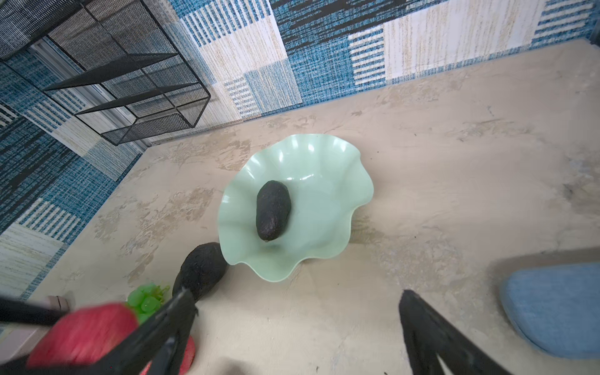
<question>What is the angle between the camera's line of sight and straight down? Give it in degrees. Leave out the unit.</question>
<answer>44</answer>
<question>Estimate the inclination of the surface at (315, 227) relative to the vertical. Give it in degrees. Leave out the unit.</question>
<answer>83</answer>
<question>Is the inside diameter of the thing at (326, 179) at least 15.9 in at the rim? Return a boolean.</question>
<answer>False</answer>
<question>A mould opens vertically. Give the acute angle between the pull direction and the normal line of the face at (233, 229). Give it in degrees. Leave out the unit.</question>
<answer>36</answer>
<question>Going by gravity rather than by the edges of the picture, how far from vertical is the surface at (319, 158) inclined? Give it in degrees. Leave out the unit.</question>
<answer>31</answer>
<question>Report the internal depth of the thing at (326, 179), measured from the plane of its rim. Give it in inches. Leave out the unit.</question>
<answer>2.1</answer>
